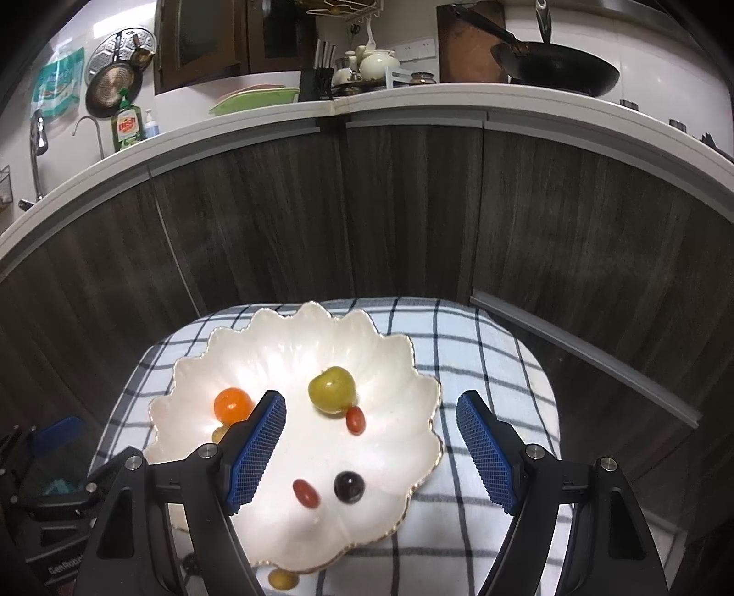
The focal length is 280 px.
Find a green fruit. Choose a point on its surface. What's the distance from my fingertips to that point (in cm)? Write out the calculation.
Where the fingertips would meet: pixel (373, 393), depth ≈ 12.9 cm
Green fruit: pixel (332, 392), depth ≈ 26.8 cm
Forward = object depth - fingertip depth = 26.8 - 12.9 = 13.9 cm
Right of the fingertips ≈ -3.8 cm
Down from the fingertips ≈ 3.8 cm
Distance = sqrt(forward^2 + right^2 + down^2) = sqrt(13.9^2 + (-3.8)^2 + 3.8^2) = 14.9 cm
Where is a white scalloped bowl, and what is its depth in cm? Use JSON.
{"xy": [279, 352], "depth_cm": 32.6}
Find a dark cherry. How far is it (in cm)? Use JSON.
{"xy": [347, 482], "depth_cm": 20.1}
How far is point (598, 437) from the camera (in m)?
0.417
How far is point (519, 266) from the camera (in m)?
0.438
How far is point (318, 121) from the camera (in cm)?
54.3
